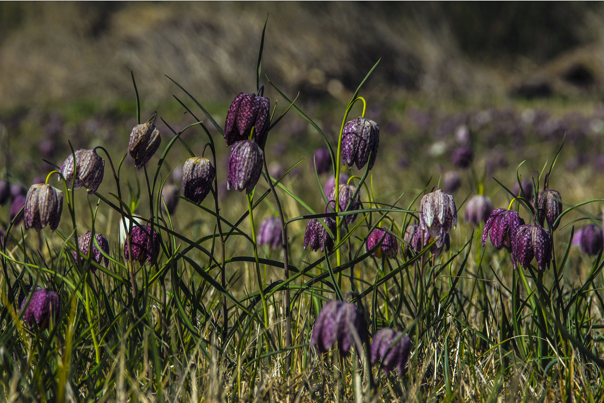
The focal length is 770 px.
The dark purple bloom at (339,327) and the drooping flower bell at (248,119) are 15.8 centimetres apart.
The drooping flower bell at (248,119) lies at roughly 55.0 centimetres from the camera.
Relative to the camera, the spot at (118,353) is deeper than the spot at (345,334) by 8.1 centimetres.
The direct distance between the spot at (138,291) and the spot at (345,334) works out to 20.1 centimetres.
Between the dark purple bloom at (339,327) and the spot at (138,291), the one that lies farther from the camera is the spot at (138,291).
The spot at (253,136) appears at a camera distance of 56.4 centimetres.
